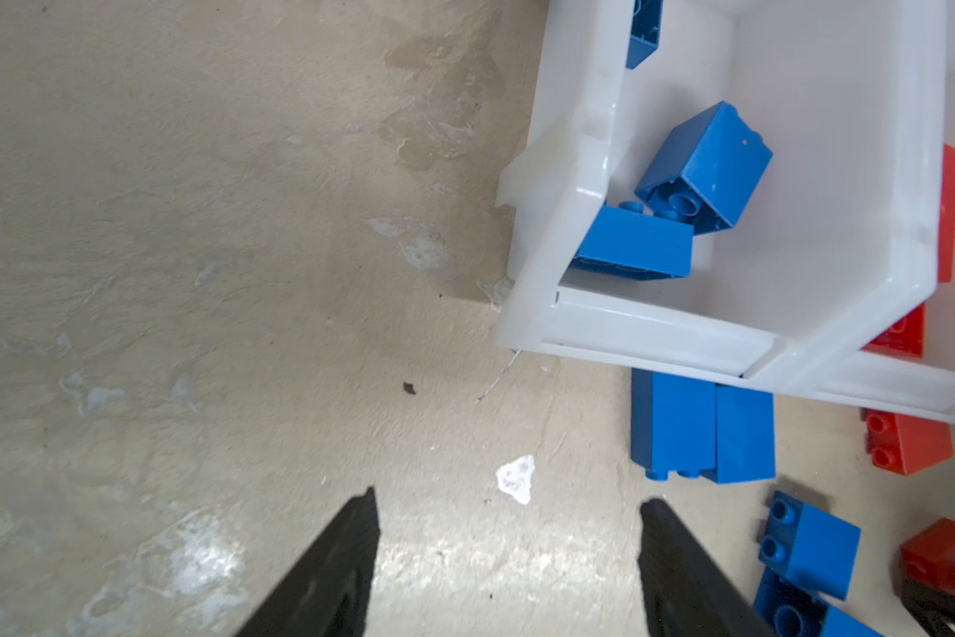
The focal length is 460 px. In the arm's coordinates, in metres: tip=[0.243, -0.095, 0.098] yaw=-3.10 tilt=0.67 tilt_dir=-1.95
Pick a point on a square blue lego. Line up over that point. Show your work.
Square blue lego: pixel (671, 402)
Where the gripper would land: (439, 441)
Gap right in the image ~ 0.094 m
Gap up in the image ~ 0.012 m
Image right, in the arm's axes = (cos(yaw), sin(yaw)) = (cos(-3.10), sin(-3.10)) = (-0.999, -0.042)
Image up, in the arm's axes = (-sin(yaw), cos(yaw)) = (0.042, -0.999)
Move = gap right * image right + gap up * image up = 0.094 * (-0.999, -0.042) + 0.012 * (0.042, -0.999) = (-0.093, -0.016) m
New position = tip + move = (0.243, -0.095) + (-0.093, -0.016) = (0.150, -0.111) m
Distance to move = sqrt((-0.093)**2 + (-0.016)**2) = 0.094 m
Lined up to begin with (within 0.02 m)? 0.094 >= 0.02, so no
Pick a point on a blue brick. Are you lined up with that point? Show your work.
Blue brick: pixel (812, 541)
Where the gripper would land: (439, 441)
Gap right in the image ~ 0.167 m
Gap up in the image ~ -0.049 m
Image right, in the arm's axes = (cos(yaw), sin(yaw)) = (cos(-3.10), sin(-3.10)) = (-0.999, -0.042)
Image up, in the arm's axes = (-sin(yaw), cos(yaw)) = (0.042, -0.999)
Move = gap right * image right + gap up * image up = 0.167 * (-0.999, -0.042) + (-0.049) * (0.042, -0.999) = (-0.169, 0.042) m
New position = tip + move = (0.243, -0.095) + (-0.169, 0.042) = (0.074, -0.053) m
Distance to move = sqrt((-0.169)**2 + 0.042**2) = 0.174 m
Lined up (within 0.02 m)? 0.174 >= 0.02, so no
